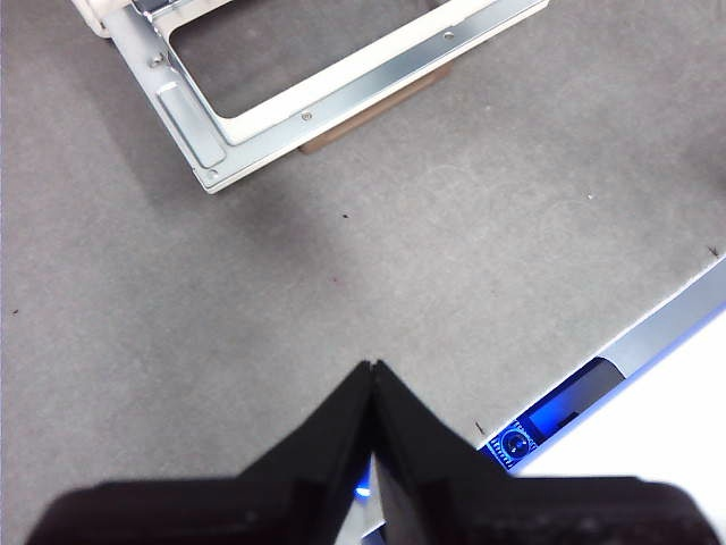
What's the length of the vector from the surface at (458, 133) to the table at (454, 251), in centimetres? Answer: about 9.7 cm
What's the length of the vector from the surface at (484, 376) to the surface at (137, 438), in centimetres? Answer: about 23.3 cm
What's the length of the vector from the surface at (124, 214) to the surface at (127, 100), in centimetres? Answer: about 9.5 cm
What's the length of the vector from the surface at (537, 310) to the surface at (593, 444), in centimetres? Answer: about 11.0 cm
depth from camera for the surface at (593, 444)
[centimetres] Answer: about 38.0 cm
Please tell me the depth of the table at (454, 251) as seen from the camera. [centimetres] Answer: about 37.7 cm
